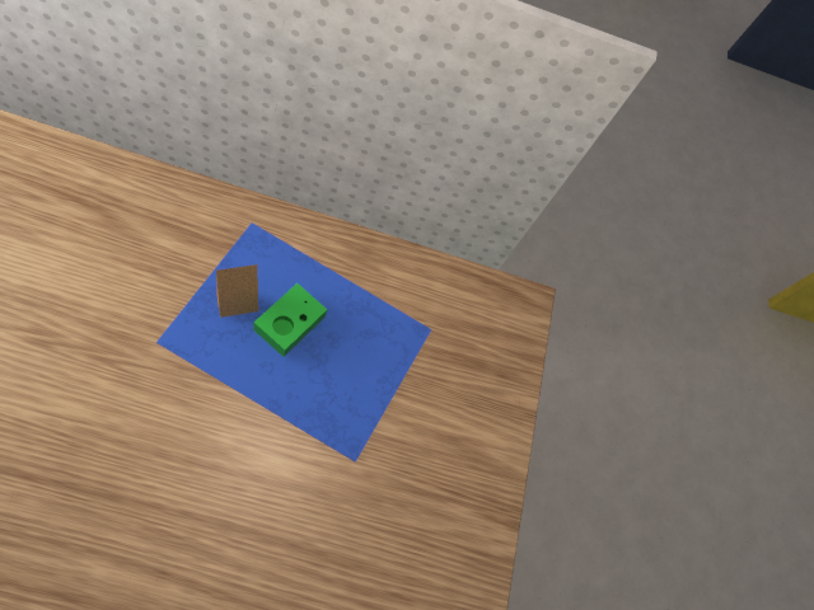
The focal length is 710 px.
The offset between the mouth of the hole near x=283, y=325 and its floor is 0.6 in.
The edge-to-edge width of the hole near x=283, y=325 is 1.3 in.
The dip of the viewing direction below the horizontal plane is 63 degrees.
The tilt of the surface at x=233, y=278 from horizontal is 76 degrees.
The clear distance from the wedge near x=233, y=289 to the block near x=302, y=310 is 0.6 in.
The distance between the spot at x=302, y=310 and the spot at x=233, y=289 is 4.3 in.
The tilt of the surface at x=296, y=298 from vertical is 90 degrees.
